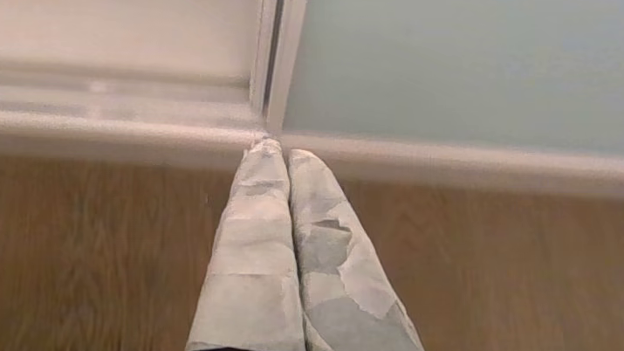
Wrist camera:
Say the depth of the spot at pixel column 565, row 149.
approximately 80.9cm
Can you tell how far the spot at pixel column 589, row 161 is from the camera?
approximately 82.5cm
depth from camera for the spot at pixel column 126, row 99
approximately 75.2cm
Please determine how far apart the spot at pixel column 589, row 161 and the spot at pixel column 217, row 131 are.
approximately 50.7cm
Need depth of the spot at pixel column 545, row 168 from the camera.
approximately 82.6cm
